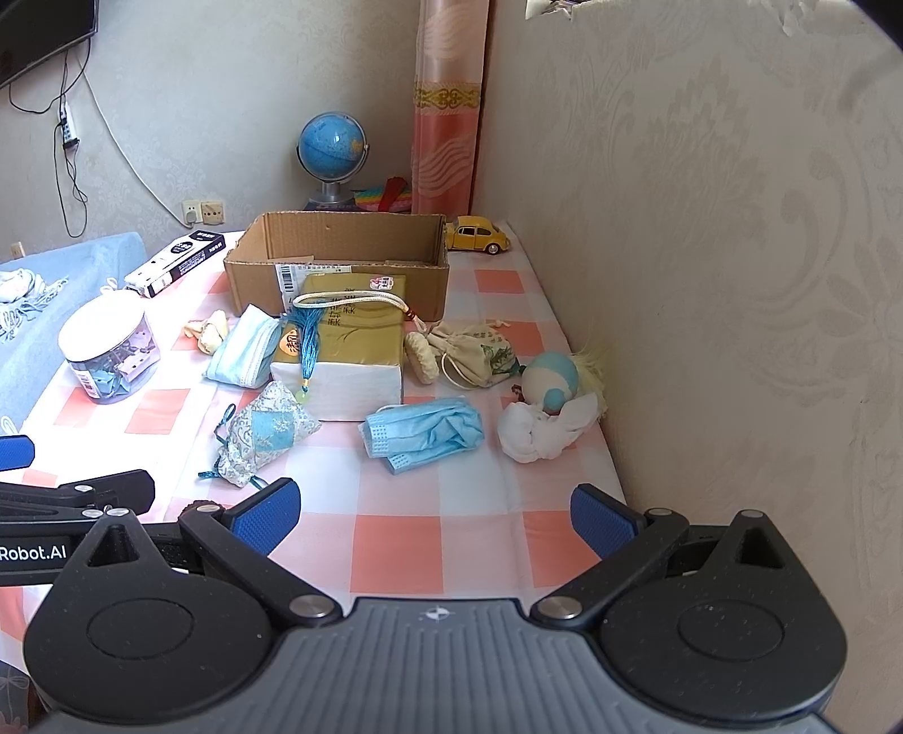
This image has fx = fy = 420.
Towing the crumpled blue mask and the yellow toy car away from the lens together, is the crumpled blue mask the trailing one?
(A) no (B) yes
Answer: B
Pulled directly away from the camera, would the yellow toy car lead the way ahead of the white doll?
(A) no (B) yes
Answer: B
